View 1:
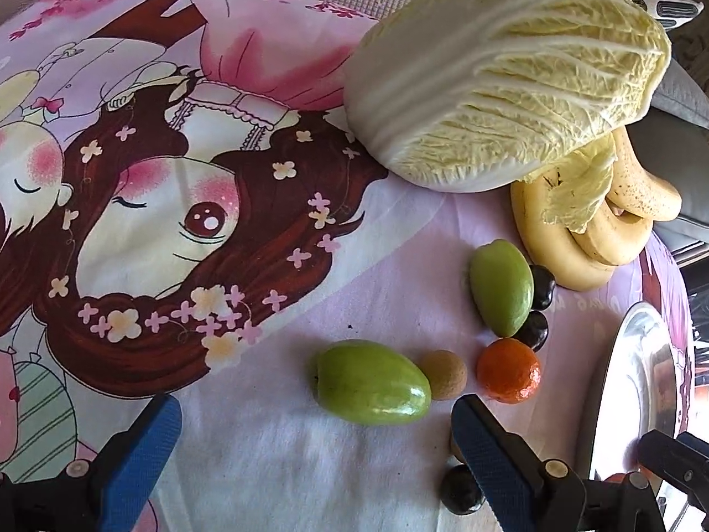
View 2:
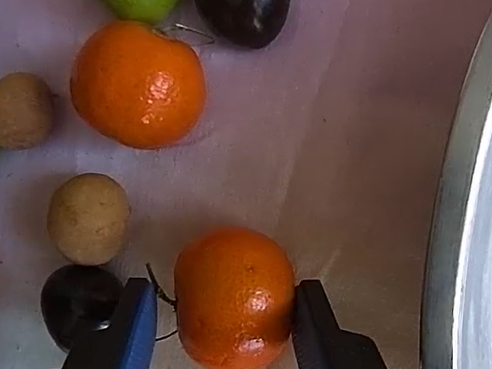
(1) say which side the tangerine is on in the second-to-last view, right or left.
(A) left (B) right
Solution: (B)
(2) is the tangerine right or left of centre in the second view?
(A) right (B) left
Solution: (B)
